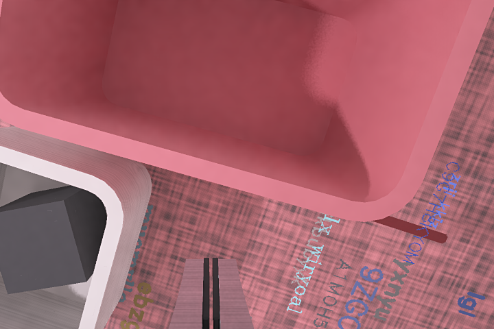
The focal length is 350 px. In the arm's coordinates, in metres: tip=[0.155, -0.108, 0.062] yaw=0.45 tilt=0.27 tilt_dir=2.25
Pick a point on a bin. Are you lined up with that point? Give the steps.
Bin: at (241, 88)
Spot straight below the gripper: (220, 195)
Offset right in the picture ≈ 0.011 m
Offset up in the picture ≈ 0.057 m
Picture right, in the arm's axes = (cos(yaw), sin(yaw)) = (cos(0.45), sin(0.45)) = (0.900, 0.435)
Picture up, in the arm's axes = (-sin(yaw), cos(yaw)) = (-0.435, 0.900)
Move = offset right × picture right + offset up × picture up = 0.011 × (0.900, 0.435) + 0.057 × (-0.435, 0.900) = (-0.015, 0.056) m
Target = tip + move = (0.155, -0.108) + (-0.015, 0.056) = (0.140, -0.052) m
Distance to move = √((-0.015)² + 0.056²) = 0.058 m
Lined up (within 0.02 m)? 0.058 ≥ 0.02, so no
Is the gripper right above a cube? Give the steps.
Cube: at (47, 238)
Spot straight below the gripper: (220, 195)
Offset right in the picture ≈ -0.077 m
Offset up in the picture ≈ -0.010 m
Picture right, in the arm's axes = (cos(yaw), sin(yaw)) = (cos(0.45), sin(0.45)) = (0.900, 0.435)
Picture up, in the arm's axes = (-sin(yaw), cos(yaw)) = (-0.435, 0.900)
Move = offset right × picture right + offset up × picture up = -0.077 × (0.900, 0.435) + (-0.010) × (-0.435, 0.900) = (-0.065, -0.042) m
Target = tip + move = (0.155, -0.108) + (-0.065, -0.042) = (0.090, -0.150) m
Distance to move = √((-0.065)² + (-0.042)²) = 0.077 m
Lined up (within 0.02 m)? 0.077 ≥ 0.02, so no
